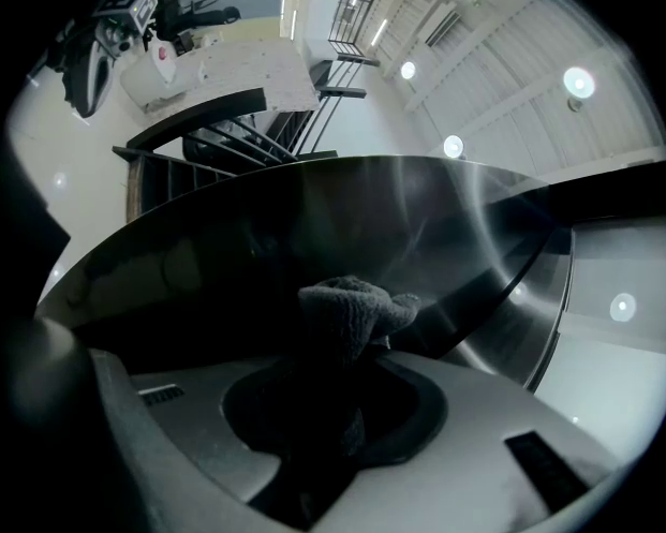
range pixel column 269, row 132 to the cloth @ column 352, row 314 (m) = 3.03
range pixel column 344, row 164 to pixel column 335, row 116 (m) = 3.94
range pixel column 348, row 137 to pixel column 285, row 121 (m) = 1.38
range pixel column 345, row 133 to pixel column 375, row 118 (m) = 1.09
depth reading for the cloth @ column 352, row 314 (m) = 0.08
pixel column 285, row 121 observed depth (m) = 2.01
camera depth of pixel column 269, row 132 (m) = 1.97
